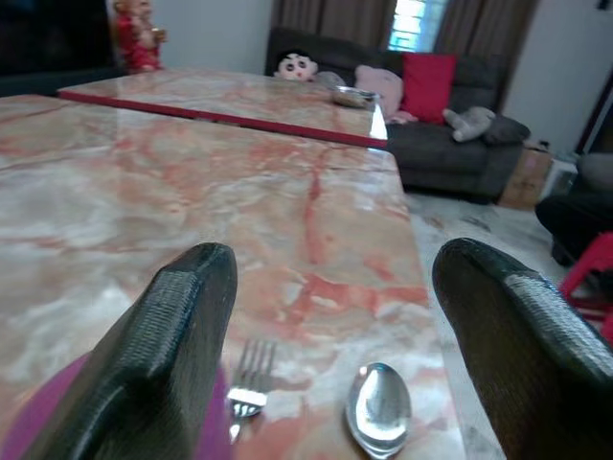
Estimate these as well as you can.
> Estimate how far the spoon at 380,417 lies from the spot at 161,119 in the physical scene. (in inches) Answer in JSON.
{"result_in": 31.8}
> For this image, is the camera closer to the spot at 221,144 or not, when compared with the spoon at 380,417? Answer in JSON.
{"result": false}
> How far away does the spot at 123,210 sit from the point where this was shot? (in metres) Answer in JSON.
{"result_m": 0.458}
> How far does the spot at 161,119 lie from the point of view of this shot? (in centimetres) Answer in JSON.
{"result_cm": 86.1}
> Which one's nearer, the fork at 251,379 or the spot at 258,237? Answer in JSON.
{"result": "fork at 251,379"}
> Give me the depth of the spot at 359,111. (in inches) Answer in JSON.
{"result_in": 48.0}
